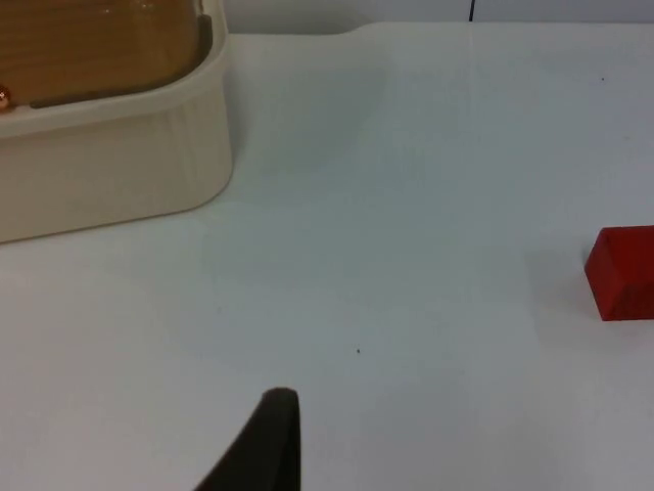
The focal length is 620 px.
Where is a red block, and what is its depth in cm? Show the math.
Pixel: (623, 272)
Edge pixels: (619, 227), (619, 320)
Size in the image = 320 - 227 = 93 px
Real size: about 6.7 cm
Distance = focal length * real size / size in the image = 620 * 6.7 / 93 = 44.7 cm
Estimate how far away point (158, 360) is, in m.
0.45
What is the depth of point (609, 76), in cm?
65.7
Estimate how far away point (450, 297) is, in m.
0.48
